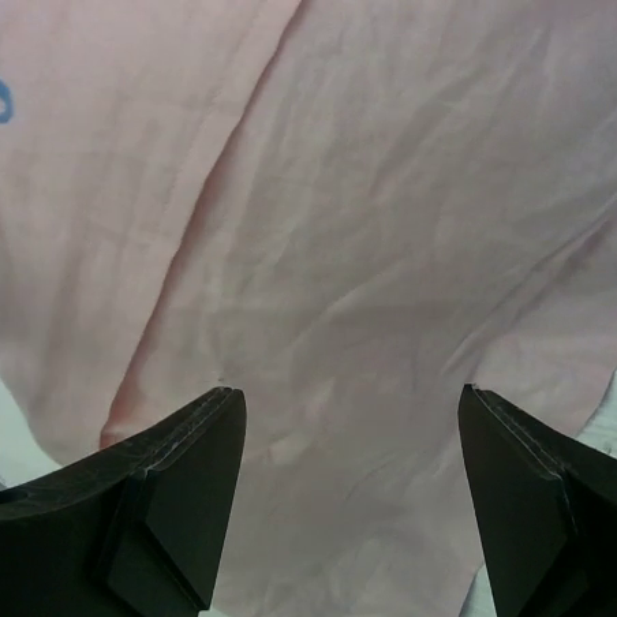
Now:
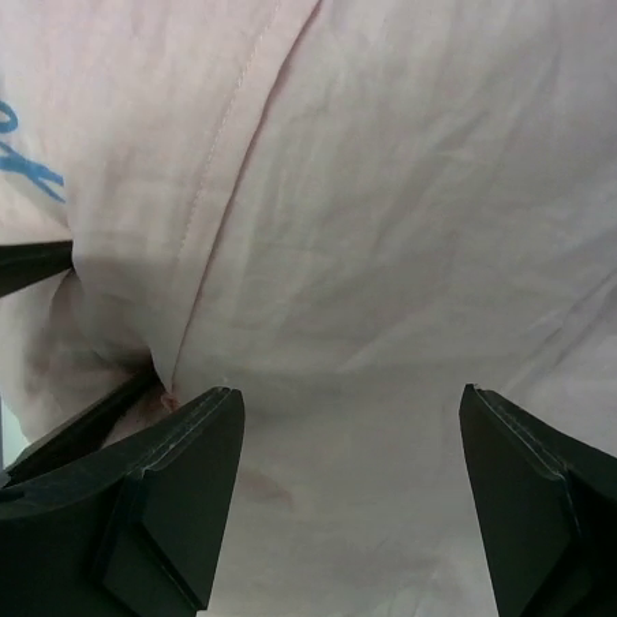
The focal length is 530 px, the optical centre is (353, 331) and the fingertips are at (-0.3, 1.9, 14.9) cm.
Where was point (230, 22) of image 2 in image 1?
out of view
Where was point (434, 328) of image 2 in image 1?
[417, 273]
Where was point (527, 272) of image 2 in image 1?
[503, 227]
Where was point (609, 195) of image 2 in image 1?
[581, 165]
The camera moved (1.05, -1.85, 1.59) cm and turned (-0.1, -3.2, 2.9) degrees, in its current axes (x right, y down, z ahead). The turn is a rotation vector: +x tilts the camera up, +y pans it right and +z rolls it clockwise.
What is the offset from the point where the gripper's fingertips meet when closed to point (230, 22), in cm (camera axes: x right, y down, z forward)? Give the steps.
In image 1: out of view, so can't triangulate
Estimated depth ≈ 15.3 cm
Right of the camera ≈ -3.6 cm
Down from the camera ≈ -9.2 cm
Offset = (right, down, depth) - fingertips = (-3.6, -9.2, 15.3) - (-0.3, 1.9, 14.9) = (-3.3, -11.1, 0.4) cm
Between the fingers? no
